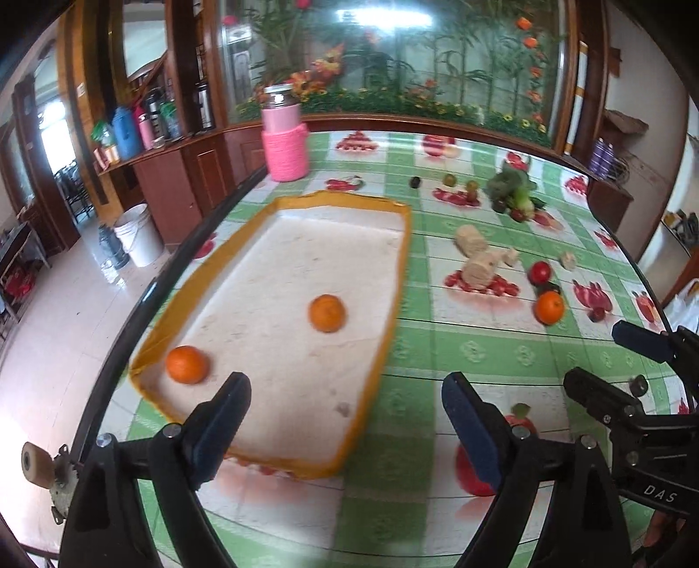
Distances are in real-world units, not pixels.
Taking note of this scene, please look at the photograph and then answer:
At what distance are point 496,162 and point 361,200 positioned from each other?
41.5 centimetres

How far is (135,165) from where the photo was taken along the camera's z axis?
1.05 metres

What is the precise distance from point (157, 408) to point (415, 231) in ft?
1.11

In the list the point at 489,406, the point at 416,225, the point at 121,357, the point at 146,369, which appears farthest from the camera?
the point at 416,225

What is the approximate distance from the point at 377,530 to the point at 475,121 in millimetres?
1474

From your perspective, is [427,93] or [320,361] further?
[427,93]

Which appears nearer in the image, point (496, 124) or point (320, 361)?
point (320, 361)

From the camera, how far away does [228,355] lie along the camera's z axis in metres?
0.22

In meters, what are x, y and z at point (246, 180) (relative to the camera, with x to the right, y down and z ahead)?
(-0.190, -0.232, 0.456)

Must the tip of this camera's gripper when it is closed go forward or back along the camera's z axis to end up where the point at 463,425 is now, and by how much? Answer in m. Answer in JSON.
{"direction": "back", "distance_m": 0.045}

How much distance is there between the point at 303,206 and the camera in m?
0.34

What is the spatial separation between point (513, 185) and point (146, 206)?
1992 mm

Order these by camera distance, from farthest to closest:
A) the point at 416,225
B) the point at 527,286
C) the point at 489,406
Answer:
the point at 416,225 → the point at 527,286 → the point at 489,406

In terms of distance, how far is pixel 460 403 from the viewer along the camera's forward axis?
0.300ft

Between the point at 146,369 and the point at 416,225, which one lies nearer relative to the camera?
the point at 146,369

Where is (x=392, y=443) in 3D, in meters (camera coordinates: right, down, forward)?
(0.033, 0.100, 0.168)

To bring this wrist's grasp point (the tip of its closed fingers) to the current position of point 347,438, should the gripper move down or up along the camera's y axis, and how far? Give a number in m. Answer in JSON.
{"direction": "down", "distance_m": 0.039}

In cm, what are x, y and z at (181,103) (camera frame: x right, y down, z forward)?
(-88.0, -105.9, 94.0)

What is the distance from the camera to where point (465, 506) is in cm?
13.2

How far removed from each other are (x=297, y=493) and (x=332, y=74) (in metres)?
1.40

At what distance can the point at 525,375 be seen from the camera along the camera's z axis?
7.73 inches

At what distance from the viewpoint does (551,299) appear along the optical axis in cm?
21.8

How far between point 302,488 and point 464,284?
248 millimetres

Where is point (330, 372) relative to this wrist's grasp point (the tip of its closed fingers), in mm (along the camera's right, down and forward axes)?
(-11, 21, 77)

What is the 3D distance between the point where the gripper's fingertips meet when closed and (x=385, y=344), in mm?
49

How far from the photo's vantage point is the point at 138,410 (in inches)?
6.93

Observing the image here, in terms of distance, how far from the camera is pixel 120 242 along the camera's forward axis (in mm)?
1384
